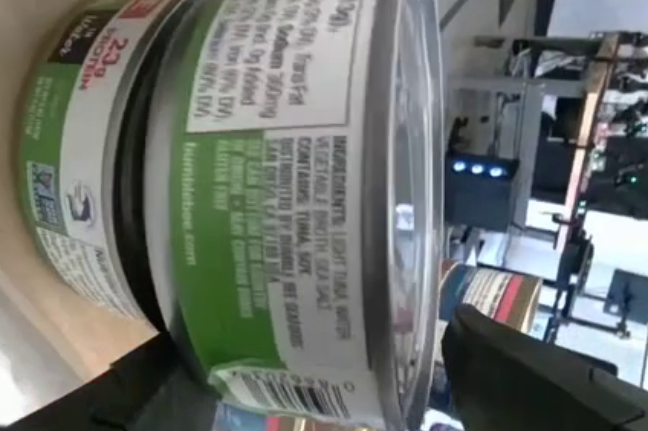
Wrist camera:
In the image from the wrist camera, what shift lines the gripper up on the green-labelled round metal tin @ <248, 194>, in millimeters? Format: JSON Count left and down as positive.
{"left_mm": 15, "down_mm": -39}
